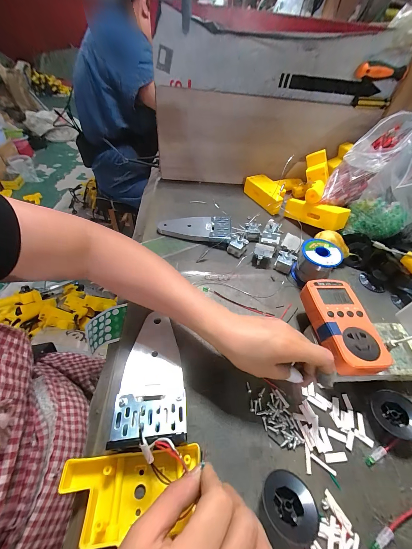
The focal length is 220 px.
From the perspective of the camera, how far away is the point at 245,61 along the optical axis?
466 mm

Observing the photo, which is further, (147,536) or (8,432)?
(8,432)

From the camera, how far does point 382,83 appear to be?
47.4cm

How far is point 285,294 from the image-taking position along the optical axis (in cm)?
38.3

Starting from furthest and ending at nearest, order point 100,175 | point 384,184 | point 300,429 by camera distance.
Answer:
point 100,175, point 384,184, point 300,429

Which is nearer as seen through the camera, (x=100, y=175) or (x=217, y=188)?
(x=217, y=188)

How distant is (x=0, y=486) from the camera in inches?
6.81

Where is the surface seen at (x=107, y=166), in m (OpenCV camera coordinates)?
(-0.426, -0.468, 0.944)

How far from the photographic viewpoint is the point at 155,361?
0.276 m

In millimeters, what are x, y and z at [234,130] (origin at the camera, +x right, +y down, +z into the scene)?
(70, -352, 532)

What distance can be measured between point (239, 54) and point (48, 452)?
0.733m

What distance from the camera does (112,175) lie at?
953 millimetres

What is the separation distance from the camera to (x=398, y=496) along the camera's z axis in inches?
8.80

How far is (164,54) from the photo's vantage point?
46.6 cm

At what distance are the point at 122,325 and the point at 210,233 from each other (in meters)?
0.242

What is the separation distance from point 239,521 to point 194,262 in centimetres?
33.2

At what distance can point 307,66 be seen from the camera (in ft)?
1.483

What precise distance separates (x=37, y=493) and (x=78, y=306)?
0.741 m

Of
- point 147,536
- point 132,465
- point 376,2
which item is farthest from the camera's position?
point 376,2

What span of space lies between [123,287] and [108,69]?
1000mm

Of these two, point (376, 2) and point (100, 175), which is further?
point (100, 175)

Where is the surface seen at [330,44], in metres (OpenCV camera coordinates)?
(0.245, -0.454, 0.428)

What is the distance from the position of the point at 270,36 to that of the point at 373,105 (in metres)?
0.278
